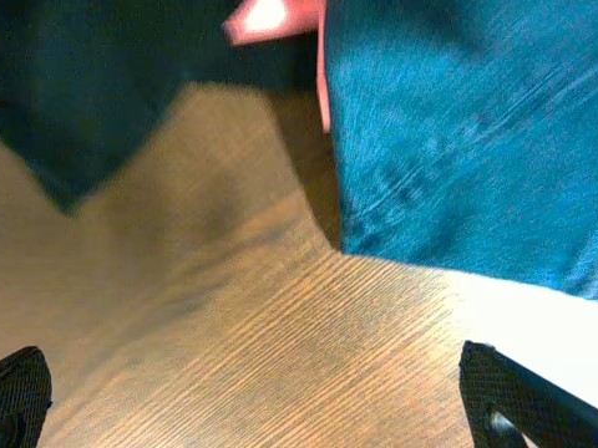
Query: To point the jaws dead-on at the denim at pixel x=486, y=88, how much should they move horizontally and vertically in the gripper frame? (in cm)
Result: Right: 9.1 centimeters, up: 5.4 centimeters.
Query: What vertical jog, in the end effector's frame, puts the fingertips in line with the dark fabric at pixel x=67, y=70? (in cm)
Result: Up: 5.9 centimeters.
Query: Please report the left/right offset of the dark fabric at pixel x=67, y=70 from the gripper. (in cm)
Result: Left: 7.7 centimeters.
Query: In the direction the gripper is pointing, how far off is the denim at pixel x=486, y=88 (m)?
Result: ~0.086 meters.
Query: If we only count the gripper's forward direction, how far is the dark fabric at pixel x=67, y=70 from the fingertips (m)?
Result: ~0.117 meters.
